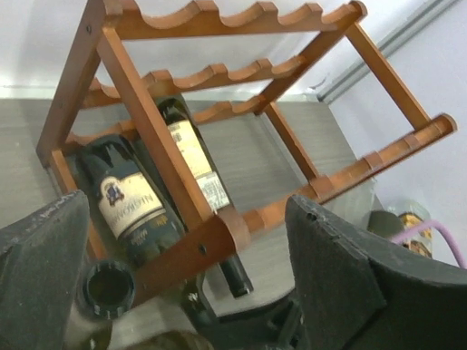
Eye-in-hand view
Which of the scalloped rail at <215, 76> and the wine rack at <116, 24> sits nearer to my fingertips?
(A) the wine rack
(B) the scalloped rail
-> (A) the wine rack
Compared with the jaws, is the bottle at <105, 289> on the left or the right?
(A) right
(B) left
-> (B) left
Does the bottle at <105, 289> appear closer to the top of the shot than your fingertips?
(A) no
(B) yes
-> (A) no
